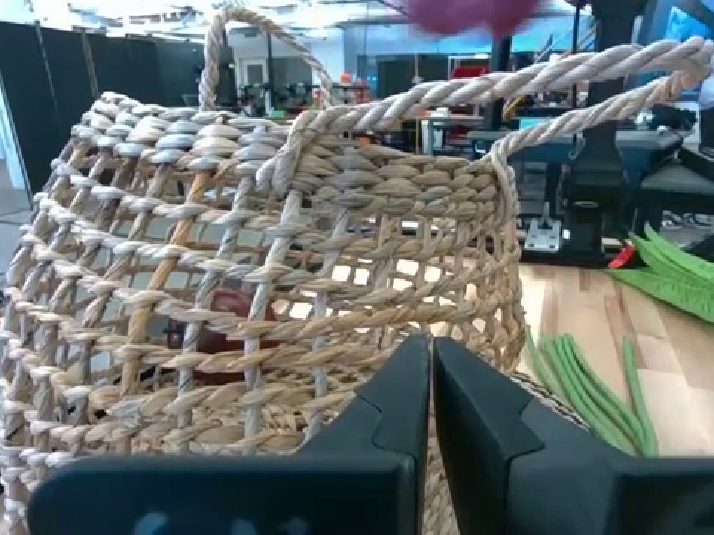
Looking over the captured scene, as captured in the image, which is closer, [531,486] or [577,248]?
[531,486]

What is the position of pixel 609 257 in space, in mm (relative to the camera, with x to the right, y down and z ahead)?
(327, -13, 602)

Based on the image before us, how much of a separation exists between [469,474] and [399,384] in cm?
1.8

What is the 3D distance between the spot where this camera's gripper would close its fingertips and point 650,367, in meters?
0.36

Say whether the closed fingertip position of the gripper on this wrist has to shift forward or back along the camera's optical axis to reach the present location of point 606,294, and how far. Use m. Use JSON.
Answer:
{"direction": "forward", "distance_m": 0.409}

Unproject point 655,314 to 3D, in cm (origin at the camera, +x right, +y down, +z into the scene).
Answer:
(30.5, 4.8, 47.1)

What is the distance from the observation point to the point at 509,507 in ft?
0.19

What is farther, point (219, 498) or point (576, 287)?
point (576, 287)

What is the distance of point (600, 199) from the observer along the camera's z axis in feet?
2.12

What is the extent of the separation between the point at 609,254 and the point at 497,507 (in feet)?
2.08

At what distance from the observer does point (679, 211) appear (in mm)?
865

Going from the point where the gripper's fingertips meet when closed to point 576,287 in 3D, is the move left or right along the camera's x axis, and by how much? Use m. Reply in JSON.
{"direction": "right", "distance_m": 0.235}

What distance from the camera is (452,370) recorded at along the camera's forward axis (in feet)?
0.28

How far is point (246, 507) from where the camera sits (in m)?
0.04

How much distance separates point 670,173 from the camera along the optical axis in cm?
97.0

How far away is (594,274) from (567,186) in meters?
0.14

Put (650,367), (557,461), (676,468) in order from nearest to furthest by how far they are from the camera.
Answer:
1. (676,468)
2. (557,461)
3. (650,367)

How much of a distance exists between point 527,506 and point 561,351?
37.7 centimetres

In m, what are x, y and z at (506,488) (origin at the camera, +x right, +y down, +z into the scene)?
(0.019, 0.028, 0.059)

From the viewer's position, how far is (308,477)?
1.35 inches

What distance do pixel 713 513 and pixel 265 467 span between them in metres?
0.03

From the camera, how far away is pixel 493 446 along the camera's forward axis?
6.3 centimetres

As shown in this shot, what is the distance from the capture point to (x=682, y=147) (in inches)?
41.63

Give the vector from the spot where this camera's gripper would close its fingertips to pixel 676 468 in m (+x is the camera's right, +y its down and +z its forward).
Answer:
(0.006, -0.006, -0.076)

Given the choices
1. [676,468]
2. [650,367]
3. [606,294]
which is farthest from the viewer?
[606,294]

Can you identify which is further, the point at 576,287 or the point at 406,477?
the point at 576,287

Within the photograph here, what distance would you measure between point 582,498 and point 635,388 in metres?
0.36
